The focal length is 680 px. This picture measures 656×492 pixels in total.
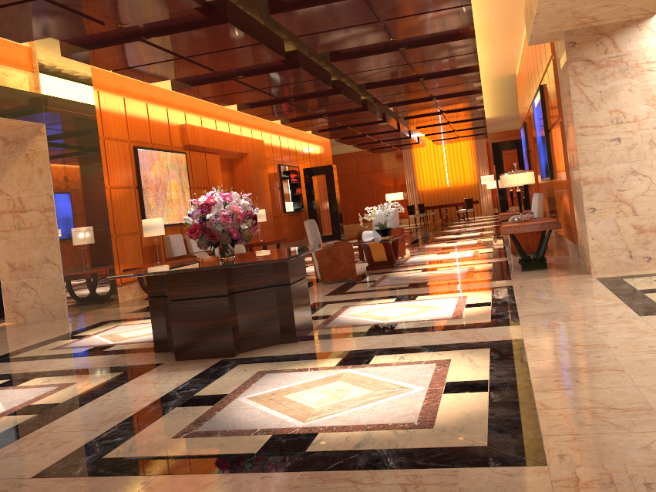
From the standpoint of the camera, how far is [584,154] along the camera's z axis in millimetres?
7557

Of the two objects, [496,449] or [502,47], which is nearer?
[496,449]

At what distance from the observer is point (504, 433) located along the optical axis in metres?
3.04

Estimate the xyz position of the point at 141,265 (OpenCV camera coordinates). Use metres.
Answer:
(-3.22, 0.34, 11.79)

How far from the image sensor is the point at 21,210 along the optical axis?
9.68 meters

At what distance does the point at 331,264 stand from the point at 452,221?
19.0 m

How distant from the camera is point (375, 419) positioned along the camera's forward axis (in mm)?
3466

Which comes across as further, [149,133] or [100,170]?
[149,133]

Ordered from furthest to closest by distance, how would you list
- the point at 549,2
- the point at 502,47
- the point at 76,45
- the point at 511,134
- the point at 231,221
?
the point at 511,134, the point at 502,47, the point at 76,45, the point at 549,2, the point at 231,221

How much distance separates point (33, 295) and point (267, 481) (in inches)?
313

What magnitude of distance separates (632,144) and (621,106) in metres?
0.44

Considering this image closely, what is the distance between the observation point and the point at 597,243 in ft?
25.0

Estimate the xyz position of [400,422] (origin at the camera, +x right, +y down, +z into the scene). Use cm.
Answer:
(35, 86, 336)

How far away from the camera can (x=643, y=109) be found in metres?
7.38

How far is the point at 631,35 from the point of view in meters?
7.34

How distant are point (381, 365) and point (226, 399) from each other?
1067 millimetres

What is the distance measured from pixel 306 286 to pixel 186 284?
3.79 ft

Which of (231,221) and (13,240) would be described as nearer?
(231,221)

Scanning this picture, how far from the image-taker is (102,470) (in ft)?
10.5

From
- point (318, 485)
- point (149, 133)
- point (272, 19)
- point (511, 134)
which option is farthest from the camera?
point (511, 134)

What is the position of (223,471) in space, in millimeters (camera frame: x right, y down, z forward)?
(-453, 972, 2998)

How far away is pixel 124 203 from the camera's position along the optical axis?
11.4 m

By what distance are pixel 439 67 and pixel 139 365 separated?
8.04m
